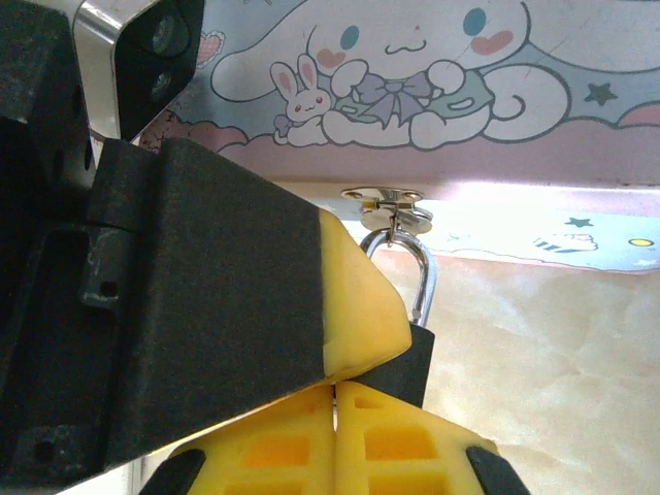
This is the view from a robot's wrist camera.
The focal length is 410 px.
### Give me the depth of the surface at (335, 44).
roughly 4.6 inches

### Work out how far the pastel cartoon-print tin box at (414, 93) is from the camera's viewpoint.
roughly 4.0 inches

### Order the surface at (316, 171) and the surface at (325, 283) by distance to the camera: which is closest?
the surface at (325, 283)

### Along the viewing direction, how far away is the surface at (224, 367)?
roughly 2.4 inches

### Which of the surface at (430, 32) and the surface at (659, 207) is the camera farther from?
the surface at (430, 32)

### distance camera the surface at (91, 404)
roughly 2.3 inches

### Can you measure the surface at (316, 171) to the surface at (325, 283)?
roughly 1.5 inches

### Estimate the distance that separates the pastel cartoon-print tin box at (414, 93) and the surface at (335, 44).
roughly 1.2 inches

